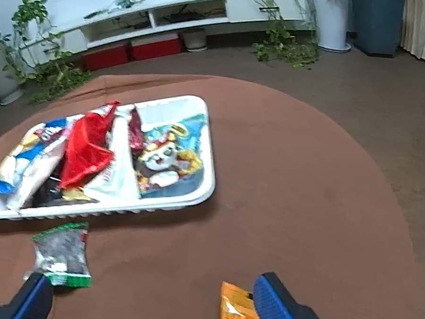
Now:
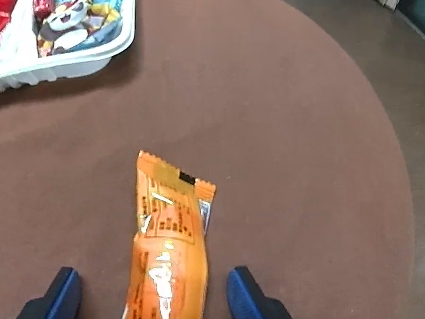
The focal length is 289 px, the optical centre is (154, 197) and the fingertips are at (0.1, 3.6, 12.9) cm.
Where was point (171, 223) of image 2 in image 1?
out of view
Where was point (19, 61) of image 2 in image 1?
[126, 197]
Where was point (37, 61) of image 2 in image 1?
[142, 201]
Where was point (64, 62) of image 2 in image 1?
[164, 205]
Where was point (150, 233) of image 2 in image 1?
out of view
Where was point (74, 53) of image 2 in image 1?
[171, 198]
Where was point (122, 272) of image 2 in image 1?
out of view
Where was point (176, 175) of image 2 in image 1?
[245, 295]
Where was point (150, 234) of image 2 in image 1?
out of view
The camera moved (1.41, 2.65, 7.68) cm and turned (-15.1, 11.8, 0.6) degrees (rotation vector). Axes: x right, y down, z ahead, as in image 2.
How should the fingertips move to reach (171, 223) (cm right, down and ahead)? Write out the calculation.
Same point in image 1: out of view, so can't triangulate
Estimated depth ≈ 11.2 cm
Right of the camera = (x − centre x) × depth ÷ focal length = (171 − 154) × 11.2 ÷ 289 = 0.7 cm
Down from the camera = (y − centre y) × depth ÷ focal length = (223 − 197) × 11.2 ÷ 289 = 1.0 cm
Offset = (right, down, depth) − fingertips = (0.7, 1.0, 11.2) − (0.1, 3.6, 12.9) = (0.6, -2.6, -1.7) cm
Between the fingers? no
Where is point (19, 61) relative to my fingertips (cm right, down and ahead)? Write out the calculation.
Same point in image 1: (126, 197)
Lens distortion: too large to triangulate
Estimated depth ≈ 16.7 cm
Right of the camera ≈ -9.3 cm
Down from the camera ≈ -9.3 cm
Offset = (right, down, depth) − fingertips = (-9.3, -9.3, 16.7) − (0.1, 3.6, 12.9) = (-9.4, -12.9, 3.8) cm
Between the fingers? no
